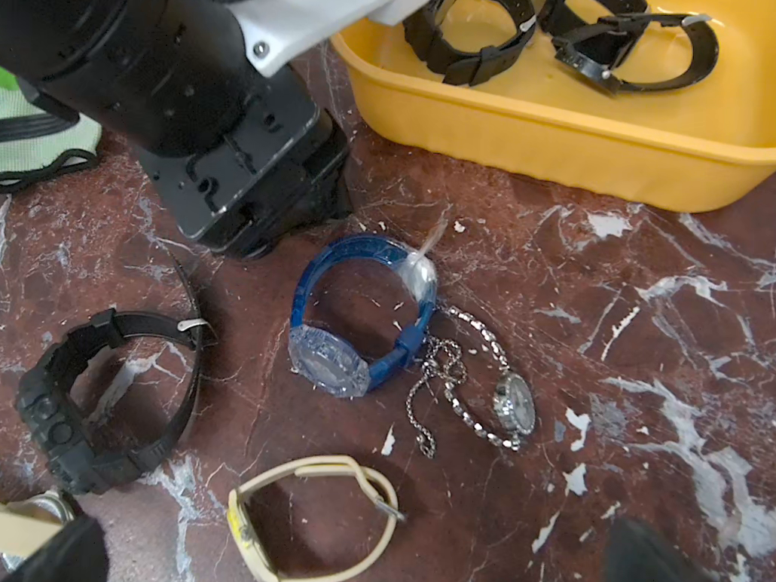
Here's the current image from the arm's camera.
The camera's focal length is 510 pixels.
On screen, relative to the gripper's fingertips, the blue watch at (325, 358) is higher.
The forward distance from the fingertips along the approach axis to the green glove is 9.5 inches.
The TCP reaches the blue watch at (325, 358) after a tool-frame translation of 0.5 inches to the left, 2.0 inches down and 4.6 inches forward.
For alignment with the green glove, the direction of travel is left.
